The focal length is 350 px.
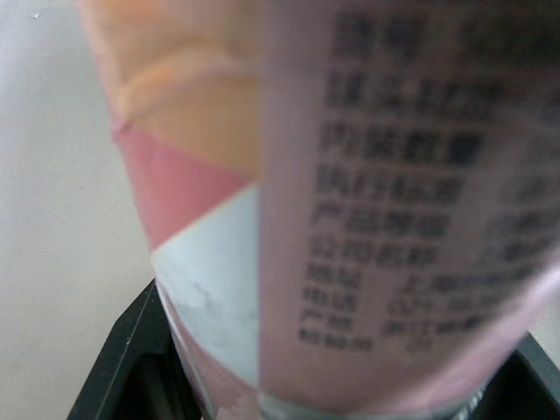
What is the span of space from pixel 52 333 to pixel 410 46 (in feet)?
0.407

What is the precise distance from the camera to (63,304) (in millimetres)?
111

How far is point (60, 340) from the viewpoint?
106mm

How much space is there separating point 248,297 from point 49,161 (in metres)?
0.125

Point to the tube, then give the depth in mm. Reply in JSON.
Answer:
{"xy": [350, 220], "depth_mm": 49}

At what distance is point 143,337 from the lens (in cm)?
5.9

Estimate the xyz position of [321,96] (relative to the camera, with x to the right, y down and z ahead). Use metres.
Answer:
(0.006, -0.015, 0.046)

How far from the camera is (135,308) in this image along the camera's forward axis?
6.5cm

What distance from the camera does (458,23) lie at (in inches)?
1.71

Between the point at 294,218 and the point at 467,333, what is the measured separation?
3.4cm

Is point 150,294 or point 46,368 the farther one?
point 46,368

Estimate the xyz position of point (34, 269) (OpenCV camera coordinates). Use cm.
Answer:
(-8.4, 2.0, 11.6)

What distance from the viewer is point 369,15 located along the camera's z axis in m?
0.044

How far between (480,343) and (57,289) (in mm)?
122

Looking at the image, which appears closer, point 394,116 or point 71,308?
point 394,116

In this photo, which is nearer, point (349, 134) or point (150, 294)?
point (349, 134)

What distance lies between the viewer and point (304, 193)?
0.048 m

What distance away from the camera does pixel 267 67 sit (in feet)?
0.156
